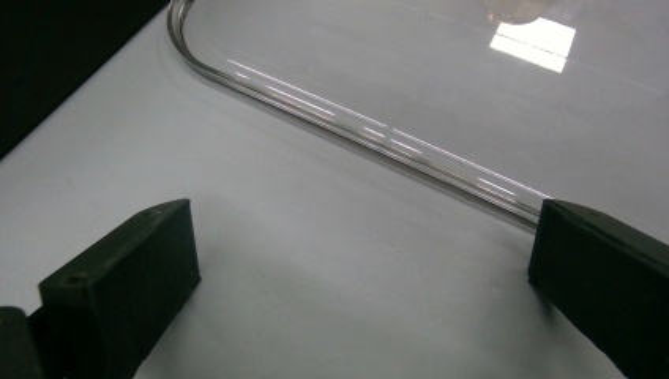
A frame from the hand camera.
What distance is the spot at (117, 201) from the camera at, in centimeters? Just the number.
14.9
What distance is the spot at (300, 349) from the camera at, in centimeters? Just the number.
12.3
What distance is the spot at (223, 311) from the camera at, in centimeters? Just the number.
12.9
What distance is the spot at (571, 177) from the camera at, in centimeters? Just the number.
14.4
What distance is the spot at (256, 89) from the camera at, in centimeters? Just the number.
16.8
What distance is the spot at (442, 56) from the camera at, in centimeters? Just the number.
17.2
